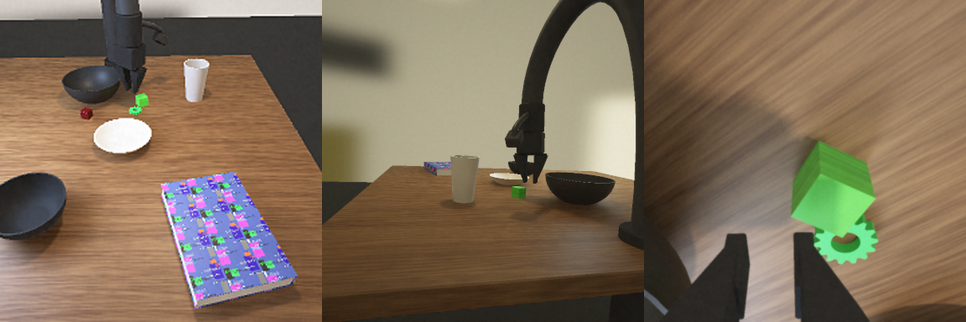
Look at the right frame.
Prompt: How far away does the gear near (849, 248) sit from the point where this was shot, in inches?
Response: I'd estimate 7.9 inches.

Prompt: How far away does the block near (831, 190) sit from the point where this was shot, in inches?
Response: I'd estimate 5.9 inches.

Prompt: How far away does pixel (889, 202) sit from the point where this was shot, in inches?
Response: I'd estimate 7.4 inches.

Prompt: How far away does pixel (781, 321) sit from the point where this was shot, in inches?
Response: I'd estimate 9.8 inches.

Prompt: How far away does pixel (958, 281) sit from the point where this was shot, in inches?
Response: I'd estimate 8.7 inches.

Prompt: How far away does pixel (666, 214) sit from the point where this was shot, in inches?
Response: I'd estimate 7.6 inches.

